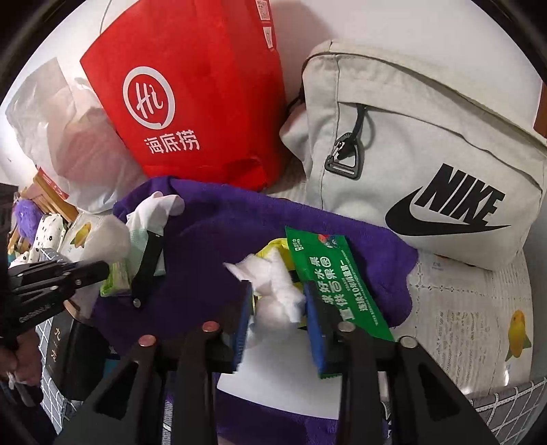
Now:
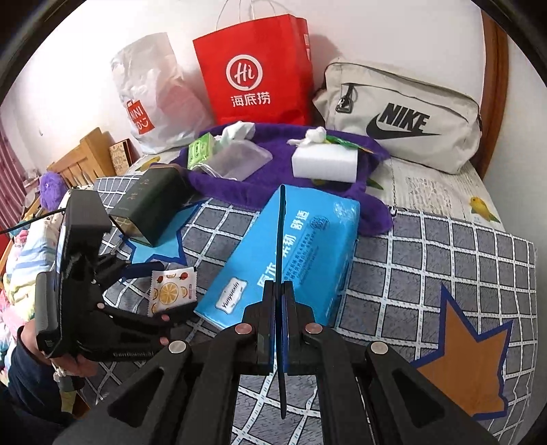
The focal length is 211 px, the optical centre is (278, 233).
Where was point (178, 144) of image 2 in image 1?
[102, 210]
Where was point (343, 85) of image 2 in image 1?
[342, 104]
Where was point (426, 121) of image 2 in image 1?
[497, 204]
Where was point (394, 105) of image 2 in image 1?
[452, 170]
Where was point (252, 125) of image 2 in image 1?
[173, 200]
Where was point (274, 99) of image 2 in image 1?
[205, 142]
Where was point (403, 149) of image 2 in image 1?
[445, 249]
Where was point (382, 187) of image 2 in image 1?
hidden
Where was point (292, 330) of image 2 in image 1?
on the gripper
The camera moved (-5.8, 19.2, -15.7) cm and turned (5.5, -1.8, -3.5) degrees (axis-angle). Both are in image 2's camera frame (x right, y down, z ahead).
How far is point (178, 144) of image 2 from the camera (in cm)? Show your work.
Match in image 1: (102, 210)
Lens distortion: too large to triangulate
Depth ~ 46.0 cm
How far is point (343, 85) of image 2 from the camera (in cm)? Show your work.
Match in image 1: (342, 104)
Lens distortion: too large to triangulate
Depth ~ 31.6 cm
